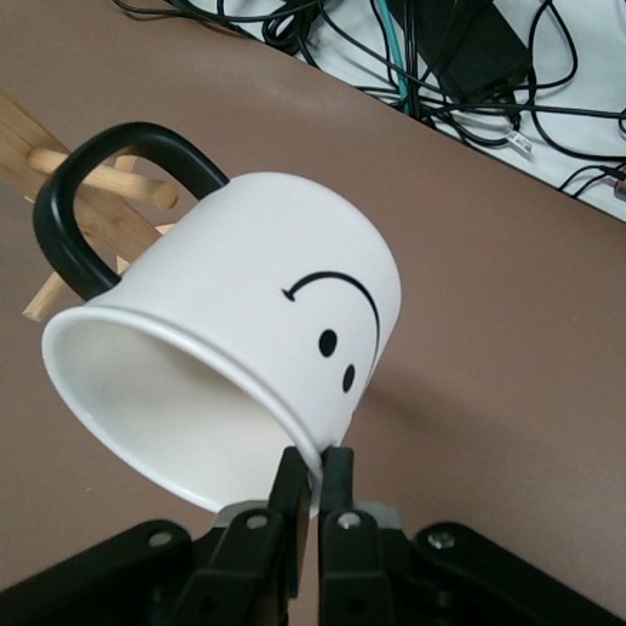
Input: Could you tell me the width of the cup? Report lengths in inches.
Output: 4.0 inches
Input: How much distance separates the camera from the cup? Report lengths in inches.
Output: 5.4 inches
